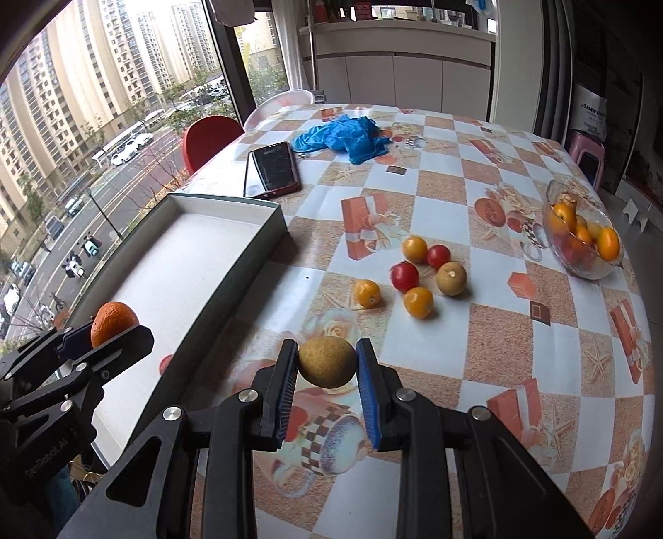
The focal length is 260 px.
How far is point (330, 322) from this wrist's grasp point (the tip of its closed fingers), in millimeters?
66

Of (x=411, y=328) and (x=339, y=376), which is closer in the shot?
(x=339, y=376)

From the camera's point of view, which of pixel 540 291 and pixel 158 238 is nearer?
pixel 540 291

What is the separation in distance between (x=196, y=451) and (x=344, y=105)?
672 millimetres

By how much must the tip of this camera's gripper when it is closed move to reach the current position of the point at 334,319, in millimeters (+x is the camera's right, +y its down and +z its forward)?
(6, -9, 66)

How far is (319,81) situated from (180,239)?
59.60 inches

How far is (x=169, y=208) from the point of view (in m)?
0.311

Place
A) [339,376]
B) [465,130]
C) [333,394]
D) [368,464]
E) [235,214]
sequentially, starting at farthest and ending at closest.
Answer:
[465,130] > [235,214] > [333,394] > [368,464] > [339,376]

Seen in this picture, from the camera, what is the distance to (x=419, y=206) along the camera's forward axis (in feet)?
0.847

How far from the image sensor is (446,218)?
0.243 metres

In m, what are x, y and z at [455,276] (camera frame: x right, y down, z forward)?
(0.098, -0.005, 0.174)

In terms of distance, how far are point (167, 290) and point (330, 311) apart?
0.178 meters

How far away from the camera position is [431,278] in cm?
20.4

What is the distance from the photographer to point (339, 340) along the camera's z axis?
0.371 ft

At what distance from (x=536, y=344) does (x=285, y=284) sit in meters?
0.225

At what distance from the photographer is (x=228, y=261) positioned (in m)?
0.246

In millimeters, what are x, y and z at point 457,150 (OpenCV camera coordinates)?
(214, -214, 331)

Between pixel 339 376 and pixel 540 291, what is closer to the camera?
pixel 339 376

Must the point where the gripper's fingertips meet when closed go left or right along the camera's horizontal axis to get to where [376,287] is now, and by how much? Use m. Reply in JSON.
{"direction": "right", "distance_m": 0.037}

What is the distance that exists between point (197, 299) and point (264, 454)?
153 mm

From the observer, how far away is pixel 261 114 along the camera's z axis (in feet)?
3.647

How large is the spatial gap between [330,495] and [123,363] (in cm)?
14.4

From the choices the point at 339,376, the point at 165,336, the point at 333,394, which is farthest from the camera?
the point at 165,336

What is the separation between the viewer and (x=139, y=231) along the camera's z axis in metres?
0.276

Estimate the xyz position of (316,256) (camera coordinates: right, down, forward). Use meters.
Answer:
(-0.008, -0.025, 0.236)

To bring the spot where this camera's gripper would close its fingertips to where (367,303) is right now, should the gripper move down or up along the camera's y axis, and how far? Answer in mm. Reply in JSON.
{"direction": "up", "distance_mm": 21}

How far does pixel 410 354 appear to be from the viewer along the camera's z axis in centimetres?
17.0
